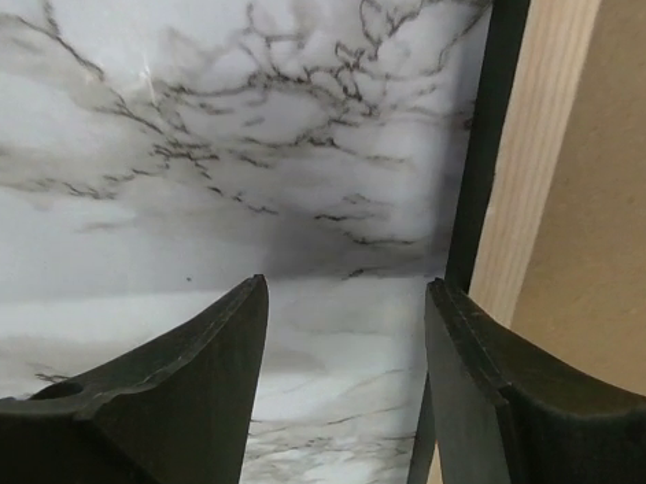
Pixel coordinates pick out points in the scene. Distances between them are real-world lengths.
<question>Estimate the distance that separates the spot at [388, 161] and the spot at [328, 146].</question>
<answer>The segment joining the spot at [388, 161] and the spot at [328, 146] has a length of 1.6 cm.</answer>
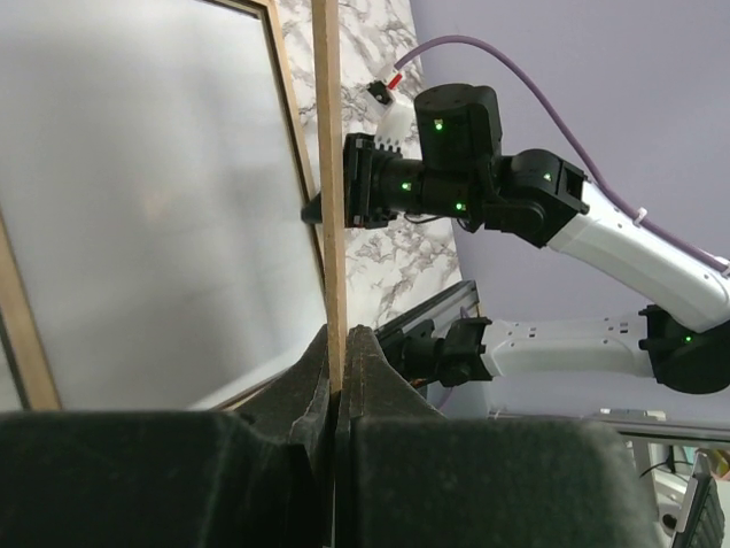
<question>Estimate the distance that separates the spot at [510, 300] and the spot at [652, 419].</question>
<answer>The segment joining the spot at [510, 300] and the spot at [652, 419] has a length of 32.0 cm.</answer>
